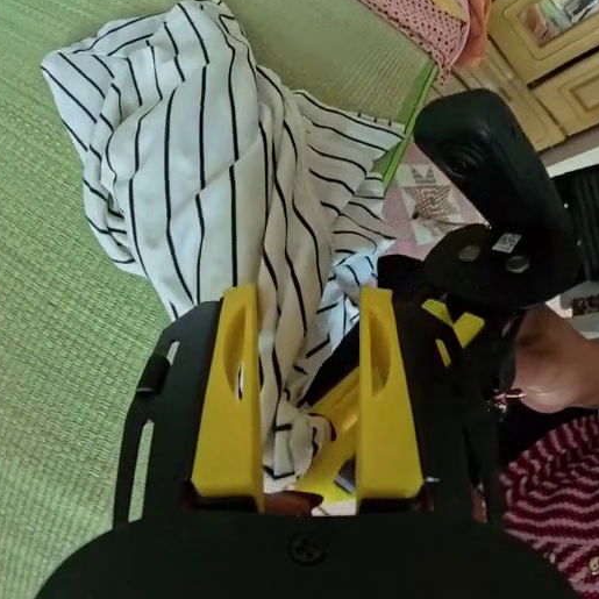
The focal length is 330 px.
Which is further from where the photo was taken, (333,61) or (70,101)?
(333,61)

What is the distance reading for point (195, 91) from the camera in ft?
0.680

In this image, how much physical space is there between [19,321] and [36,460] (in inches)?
4.56

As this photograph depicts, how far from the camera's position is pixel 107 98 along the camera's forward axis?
0.210 metres

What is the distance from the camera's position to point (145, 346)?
0.252 metres

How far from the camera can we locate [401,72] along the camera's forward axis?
1.356 feet

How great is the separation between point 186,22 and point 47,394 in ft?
1.141

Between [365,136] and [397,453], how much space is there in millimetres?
361

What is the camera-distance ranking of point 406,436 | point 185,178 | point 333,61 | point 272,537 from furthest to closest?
point 333,61
point 185,178
point 406,436
point 272,537

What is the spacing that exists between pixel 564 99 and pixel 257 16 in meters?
1.443

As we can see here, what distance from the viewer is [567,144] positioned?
116.5 centimetres

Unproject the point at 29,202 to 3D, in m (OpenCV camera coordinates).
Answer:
(-0.239, -0.085, 0.224)

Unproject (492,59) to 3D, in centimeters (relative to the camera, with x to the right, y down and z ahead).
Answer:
(83.7, -105.9, 105.2)

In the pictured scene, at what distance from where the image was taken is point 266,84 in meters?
0.243

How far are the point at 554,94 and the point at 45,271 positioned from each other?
173.5 cm

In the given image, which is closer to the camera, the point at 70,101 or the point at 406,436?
the point at 406,436

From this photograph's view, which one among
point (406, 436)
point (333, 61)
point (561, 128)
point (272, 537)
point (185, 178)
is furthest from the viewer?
point (561, 128)

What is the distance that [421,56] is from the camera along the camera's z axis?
445mm

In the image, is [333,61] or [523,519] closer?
[523,519]

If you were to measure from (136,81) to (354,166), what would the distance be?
8.65 inches

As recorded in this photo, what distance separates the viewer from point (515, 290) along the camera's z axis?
0.430 feet

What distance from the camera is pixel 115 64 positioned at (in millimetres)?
249

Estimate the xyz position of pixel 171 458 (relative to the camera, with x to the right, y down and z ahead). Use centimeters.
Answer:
(-2.9, 3.6, 6.6)
